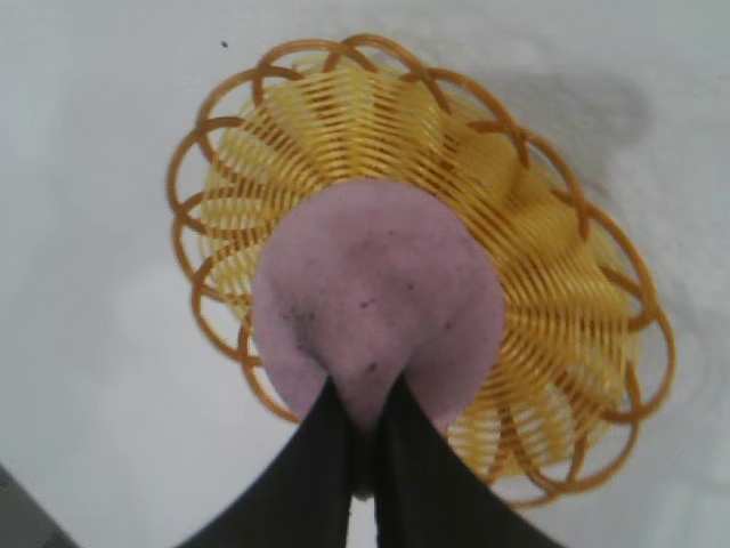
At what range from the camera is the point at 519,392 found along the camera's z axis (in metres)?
0.193

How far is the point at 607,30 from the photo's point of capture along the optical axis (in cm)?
18.9

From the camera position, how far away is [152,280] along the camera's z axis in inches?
9.84

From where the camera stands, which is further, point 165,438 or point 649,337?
point 165,438

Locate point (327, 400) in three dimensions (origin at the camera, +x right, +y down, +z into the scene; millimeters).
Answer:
(-7, 25, 105)

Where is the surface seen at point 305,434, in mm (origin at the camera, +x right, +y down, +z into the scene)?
(-10, 27, 93)

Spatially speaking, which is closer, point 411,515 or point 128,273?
point 411,515

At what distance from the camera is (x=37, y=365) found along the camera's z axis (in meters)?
0.275

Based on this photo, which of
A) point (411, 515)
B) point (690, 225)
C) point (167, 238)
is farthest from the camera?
point (167, 238)

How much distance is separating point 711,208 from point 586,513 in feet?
0.374

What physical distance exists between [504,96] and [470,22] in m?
0.028

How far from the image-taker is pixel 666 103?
18.7cm

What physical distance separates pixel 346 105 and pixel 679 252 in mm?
119

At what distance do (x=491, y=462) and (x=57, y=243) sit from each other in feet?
0.670

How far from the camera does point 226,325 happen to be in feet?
0.785

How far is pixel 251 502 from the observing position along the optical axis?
2.95 inches

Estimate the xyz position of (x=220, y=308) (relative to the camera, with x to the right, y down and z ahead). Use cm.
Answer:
(-6.0, 1.9, 23.9)

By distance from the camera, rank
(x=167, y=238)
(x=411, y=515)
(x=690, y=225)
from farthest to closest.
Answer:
1. (x=167, y=238)
2. (x=690, y=225)
3. (x=411, y=515)

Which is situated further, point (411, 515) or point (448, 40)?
point (448, 40)

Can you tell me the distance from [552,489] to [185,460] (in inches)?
6.35

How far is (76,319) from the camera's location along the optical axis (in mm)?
264

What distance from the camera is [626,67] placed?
0.621 ft

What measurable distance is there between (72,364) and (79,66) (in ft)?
0.430
